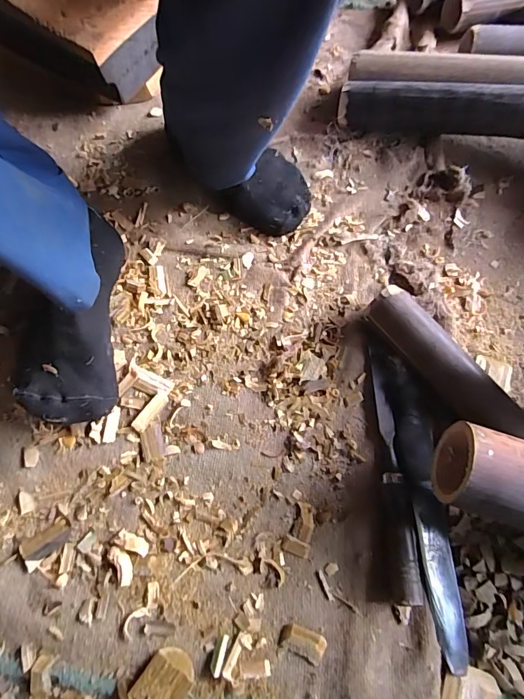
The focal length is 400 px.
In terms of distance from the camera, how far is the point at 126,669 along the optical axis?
0.342 m

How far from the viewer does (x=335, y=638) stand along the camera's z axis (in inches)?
13.79

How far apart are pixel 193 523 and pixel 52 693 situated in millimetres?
170

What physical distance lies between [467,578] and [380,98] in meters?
0.570

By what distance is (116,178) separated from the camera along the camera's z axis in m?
0.549

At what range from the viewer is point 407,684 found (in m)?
0.335

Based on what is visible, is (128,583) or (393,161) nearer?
(128,583)

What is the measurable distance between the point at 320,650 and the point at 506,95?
63.8 centimetres

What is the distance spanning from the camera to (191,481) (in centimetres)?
40.4

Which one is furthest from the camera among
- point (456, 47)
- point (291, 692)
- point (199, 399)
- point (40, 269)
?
point (456, 47)

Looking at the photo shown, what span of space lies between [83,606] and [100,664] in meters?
0.048

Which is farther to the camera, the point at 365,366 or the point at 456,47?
the point at 456,47

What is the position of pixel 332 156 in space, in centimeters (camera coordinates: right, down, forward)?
(9.9, -27.0, 56.6)

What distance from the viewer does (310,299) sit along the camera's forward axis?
487 millimetres

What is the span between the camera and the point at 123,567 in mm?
366

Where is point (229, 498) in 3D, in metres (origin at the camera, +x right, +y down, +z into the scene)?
(-0.032, 0.148, 0.399)

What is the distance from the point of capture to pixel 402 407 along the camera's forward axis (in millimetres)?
416

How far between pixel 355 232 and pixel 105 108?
41.1 centimetres

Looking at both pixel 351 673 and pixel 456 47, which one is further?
pixel 456 47

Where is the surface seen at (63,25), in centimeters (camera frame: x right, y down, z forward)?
(-25.5, -41.7, 52.0)

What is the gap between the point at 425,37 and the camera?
63.4 centimetres

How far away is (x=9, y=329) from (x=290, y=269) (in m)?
0.331

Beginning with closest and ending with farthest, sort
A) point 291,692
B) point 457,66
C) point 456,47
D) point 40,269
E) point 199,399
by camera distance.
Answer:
point 40,269, point 291,692, point 199,399, point 457,66, point 456,47
